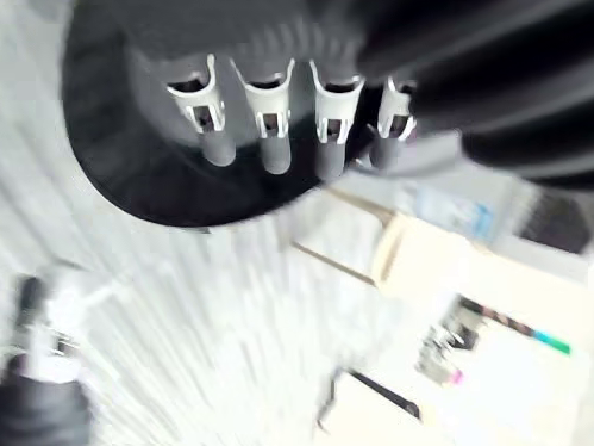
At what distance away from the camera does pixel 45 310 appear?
0.617 ft

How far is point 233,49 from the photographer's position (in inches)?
2.75

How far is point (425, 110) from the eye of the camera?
0.234 feet

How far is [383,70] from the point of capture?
6.6cm

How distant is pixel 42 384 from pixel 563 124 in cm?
22.1

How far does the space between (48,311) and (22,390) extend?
0.125ft

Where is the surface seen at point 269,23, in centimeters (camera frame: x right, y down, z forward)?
(-0.4, -3.3, 6.2)

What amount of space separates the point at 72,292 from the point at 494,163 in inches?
8.71

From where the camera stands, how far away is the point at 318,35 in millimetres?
62

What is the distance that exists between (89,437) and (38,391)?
0.104 feet

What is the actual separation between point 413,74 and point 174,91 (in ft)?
0.238

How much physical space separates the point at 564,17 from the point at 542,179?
53mm

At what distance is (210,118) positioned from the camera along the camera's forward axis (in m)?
0.119

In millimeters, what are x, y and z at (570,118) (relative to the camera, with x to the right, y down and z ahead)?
(60, -23, 78)

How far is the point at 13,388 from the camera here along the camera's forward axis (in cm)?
17.1

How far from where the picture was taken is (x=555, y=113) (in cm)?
7.6

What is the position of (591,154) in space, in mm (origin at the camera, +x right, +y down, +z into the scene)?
(65, -15, 78)

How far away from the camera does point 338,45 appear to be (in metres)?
0.063
